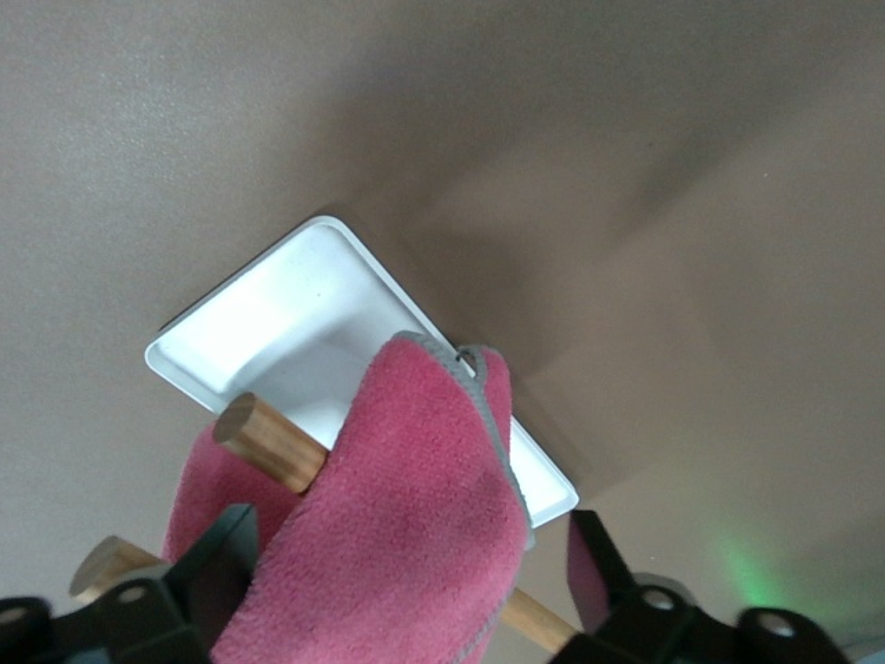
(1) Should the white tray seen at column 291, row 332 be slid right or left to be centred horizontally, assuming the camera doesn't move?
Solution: right
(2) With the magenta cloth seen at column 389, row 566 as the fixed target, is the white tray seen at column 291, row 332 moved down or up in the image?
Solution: down
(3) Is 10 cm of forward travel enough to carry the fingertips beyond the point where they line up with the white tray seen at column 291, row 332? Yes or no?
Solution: yes
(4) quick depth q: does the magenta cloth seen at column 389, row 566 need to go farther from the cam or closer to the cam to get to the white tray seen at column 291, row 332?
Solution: farther
